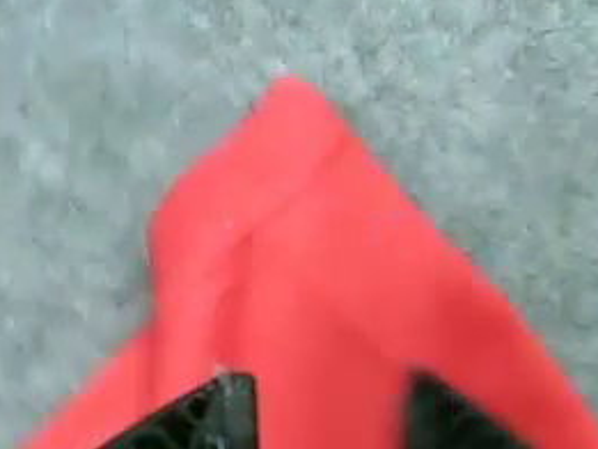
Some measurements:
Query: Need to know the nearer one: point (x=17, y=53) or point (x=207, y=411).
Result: Point (x=207, y=411).
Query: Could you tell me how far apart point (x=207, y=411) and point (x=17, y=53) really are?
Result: 92 millimetres.
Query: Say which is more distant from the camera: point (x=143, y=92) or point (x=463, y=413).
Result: Point (x=143, y=92).
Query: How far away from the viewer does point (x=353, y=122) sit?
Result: 206 millimetres.
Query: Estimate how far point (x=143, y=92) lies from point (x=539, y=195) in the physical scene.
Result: 86 millimetres.
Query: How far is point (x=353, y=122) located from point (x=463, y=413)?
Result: 97 millimetres.
